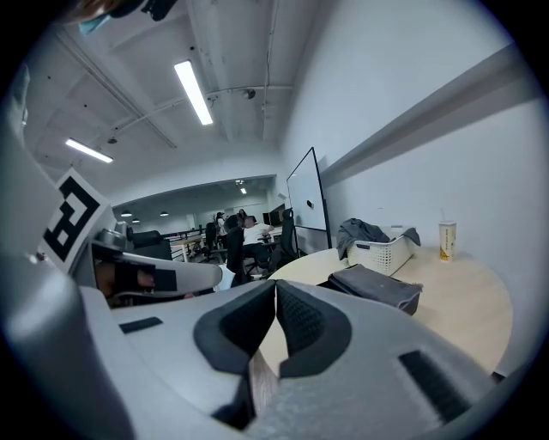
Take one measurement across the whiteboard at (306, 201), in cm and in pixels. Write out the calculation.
Actual size ≈ 86.2 cm
Opposite edges: (300, 163), (311, 228)
Size in the image = √((311 - 300)² + (228 - 163)²) = 66 px
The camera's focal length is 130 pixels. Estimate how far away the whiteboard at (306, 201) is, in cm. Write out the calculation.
Depth = focal length × actual size / size in the image = 130 × 86.2 / 66 = 169.8 cm
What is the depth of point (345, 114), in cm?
80.9
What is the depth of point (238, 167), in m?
3.055
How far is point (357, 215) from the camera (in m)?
1.117
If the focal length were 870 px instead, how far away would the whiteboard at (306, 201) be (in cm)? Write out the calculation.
Depth = focal length × actual size / size in the image = 870 × 86.2 / 66 = 1136.3 cm
